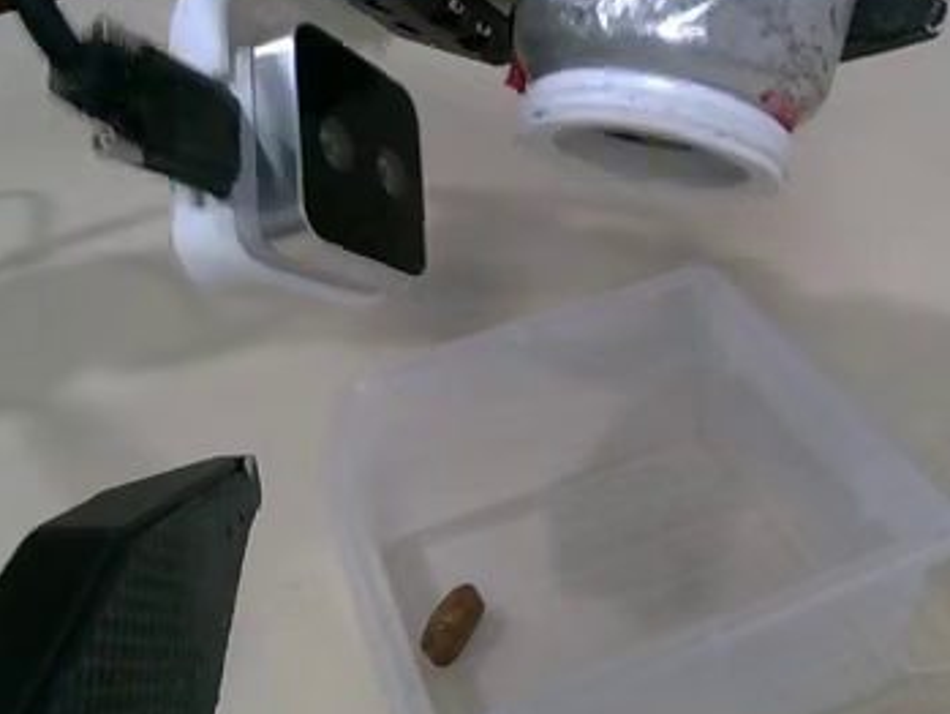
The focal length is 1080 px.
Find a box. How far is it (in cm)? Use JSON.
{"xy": [834, 456], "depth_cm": 24.9}
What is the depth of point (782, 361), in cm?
26.2
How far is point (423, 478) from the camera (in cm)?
29.2
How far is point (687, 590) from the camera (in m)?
0.257
